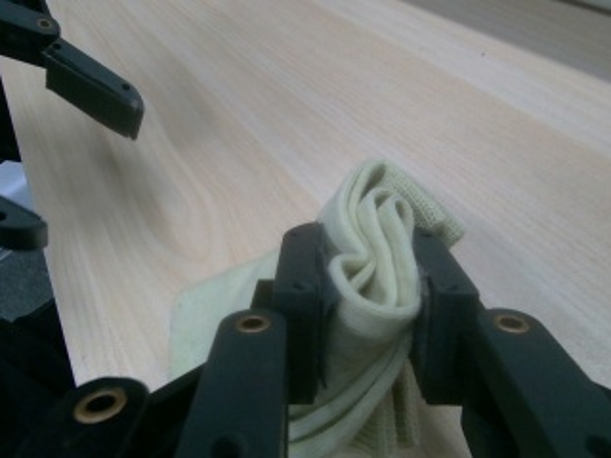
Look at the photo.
The scene depth at the cloth at <373, 250> is 9 centimeters.
The distance from the camera to point <149, 65> is 26 centimeters.
The distance from the camera to point <552, 136> is 14 centimeters.
The camera is separated from point <337, 378> by 8 centimeters.
From the viewpoint of this photo, point <302, 258> is 8 centimeters away.
Along the camera's viewing axis, point <90, 250> is 19 centimeters out.
The cloth at <373, 250> lies at a distance from point <90, 250> of about 15 centimeters.
Along the camera's viewing axis, point <380, 294> is 8 centimeters out.
